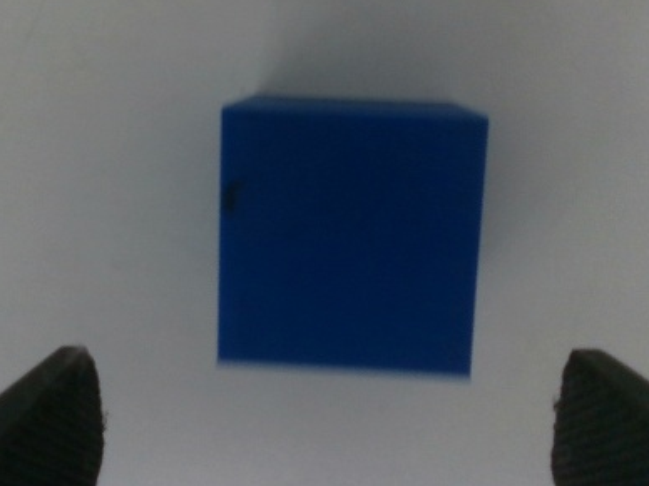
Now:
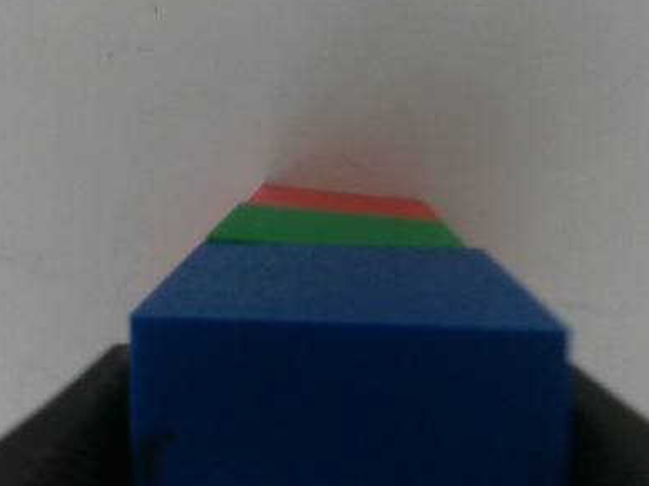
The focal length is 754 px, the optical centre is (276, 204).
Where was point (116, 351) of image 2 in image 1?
on the gripper
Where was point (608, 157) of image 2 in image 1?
out of view
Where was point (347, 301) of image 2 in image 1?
on the gripper
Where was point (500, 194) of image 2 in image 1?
out of view
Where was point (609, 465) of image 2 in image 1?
on the gripper
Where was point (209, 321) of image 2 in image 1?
on the gripper
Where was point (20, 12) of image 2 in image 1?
out of view
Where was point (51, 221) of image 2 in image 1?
out of view
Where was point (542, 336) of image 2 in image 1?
on the gripper
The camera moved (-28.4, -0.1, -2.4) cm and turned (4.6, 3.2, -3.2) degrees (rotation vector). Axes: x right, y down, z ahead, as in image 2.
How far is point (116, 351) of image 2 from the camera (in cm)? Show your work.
Same point in image 1: it moves with the camera, so can't triangulate
Depth by eye ~ 11.8 cm
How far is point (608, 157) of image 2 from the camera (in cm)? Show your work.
Same point in image 1: out of view, so can't triangulate
Depth by eye ~ 22.6 cm
